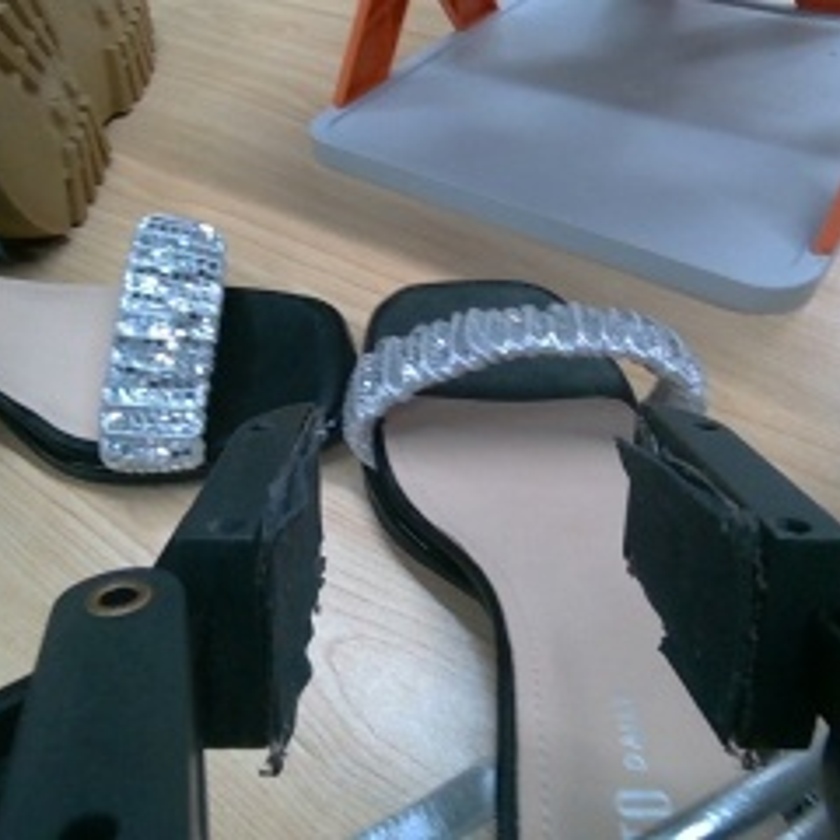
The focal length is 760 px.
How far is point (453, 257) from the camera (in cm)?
31.1
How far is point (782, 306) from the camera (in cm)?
27.2
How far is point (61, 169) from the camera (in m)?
0.327
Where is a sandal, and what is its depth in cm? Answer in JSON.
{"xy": [498, 484], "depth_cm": 21.1}
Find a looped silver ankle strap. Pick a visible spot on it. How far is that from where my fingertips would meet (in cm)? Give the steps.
Where the fingertips would meet: at (471, 463), depth ≈ 11.2 cm
Looped silver ankle strap: at (152, 411), depth ≈ 22.1 cm
Forward = object depth − fingertip depth = 22.1 − 11.2 = 10.9 cm
Right of the fingertips ≈ -8.4 cm
Down from the fingertips ≈ -0.9 cm
Straight-line distance = √(forward² + right² + down²) = √(10.9² + (-8.4)² + (-0.9)²) = 13.8 cm
